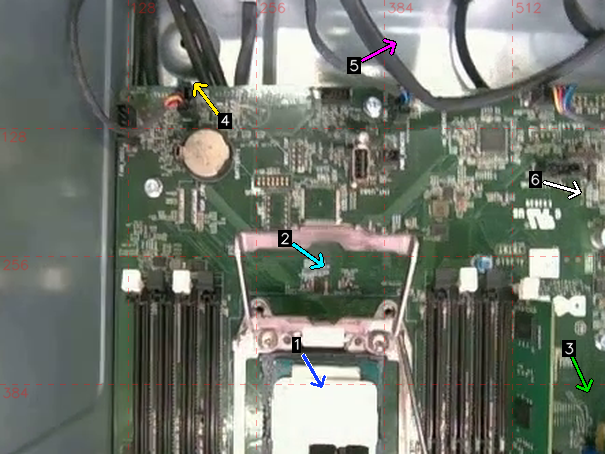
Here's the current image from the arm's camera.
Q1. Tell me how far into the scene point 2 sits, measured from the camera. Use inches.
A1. about 9.1 inches

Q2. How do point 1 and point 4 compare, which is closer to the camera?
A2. point 1

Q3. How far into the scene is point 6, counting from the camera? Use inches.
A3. about 9.1 inches

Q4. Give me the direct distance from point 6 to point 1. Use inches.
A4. about 5.4 inches

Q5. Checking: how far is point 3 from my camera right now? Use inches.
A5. about 8.9 inches

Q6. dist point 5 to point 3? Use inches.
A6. about 6.9 inches

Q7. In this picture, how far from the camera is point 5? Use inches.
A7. about 9.9 inches

